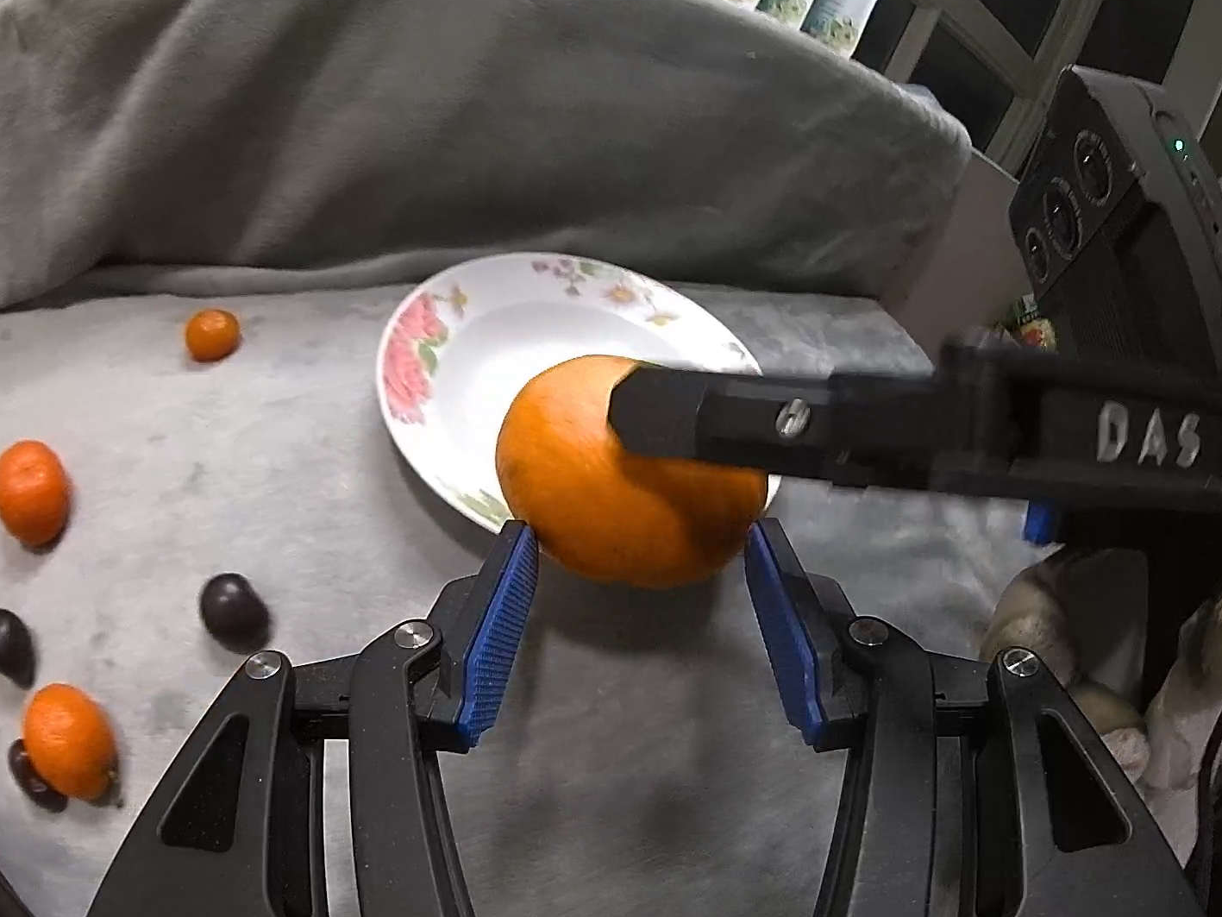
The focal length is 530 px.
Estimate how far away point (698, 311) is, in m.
0.283
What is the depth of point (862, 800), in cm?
4.3
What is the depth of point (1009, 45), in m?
1.101
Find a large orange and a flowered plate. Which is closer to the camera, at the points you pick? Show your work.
Large orange: at (586, 504), depth ~ 11.6 cm
Flowered plate: at (414, 357), depth ~ 20.4 cm
Comparison: 11.6 < 20.4
Answer: large orange
